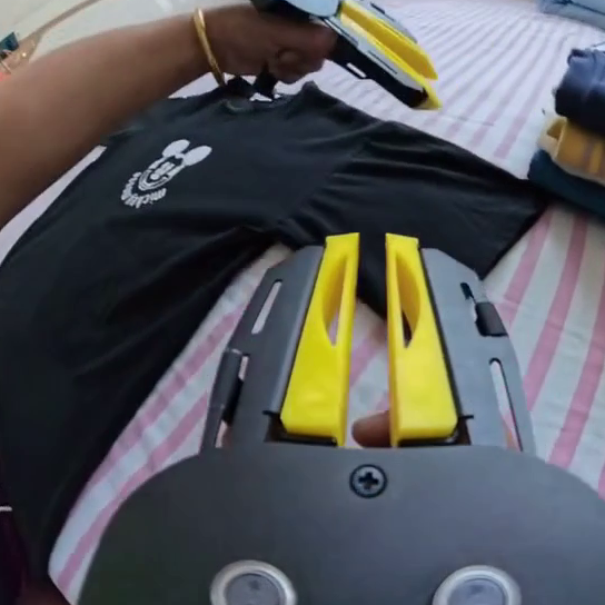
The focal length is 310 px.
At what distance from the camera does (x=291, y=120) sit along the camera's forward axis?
0.390m

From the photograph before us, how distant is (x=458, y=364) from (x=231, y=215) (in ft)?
0.915

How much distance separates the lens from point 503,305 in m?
0.187

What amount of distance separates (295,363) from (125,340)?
0.255m

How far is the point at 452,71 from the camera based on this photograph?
380 mm

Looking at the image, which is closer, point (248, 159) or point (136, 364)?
point (136, 364)

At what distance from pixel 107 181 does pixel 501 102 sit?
2.131 ft

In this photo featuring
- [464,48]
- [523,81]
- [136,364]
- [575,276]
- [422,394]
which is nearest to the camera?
[422,394]

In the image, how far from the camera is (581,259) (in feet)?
0.584

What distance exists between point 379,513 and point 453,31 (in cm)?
86.0

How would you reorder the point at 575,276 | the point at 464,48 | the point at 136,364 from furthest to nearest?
the point at 464,48 → the point at 136,364 → the point at 575,276

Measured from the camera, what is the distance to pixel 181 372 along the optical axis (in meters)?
0.241

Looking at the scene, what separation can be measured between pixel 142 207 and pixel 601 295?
50.0 centimetres

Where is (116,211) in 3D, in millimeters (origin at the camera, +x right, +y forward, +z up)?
(-274, 403, 115)

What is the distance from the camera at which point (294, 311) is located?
88 millimetres

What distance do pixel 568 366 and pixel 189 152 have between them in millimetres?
514

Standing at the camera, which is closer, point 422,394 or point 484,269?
point 422,394

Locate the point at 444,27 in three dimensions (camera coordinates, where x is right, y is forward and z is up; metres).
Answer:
(0.326, 0.515, 0.680)

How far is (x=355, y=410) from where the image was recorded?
0.192m

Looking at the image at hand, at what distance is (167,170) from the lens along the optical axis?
0.416m

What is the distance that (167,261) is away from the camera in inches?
11.95

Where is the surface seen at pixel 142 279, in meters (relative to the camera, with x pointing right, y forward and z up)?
(-0.165, 0.306, 0.017)
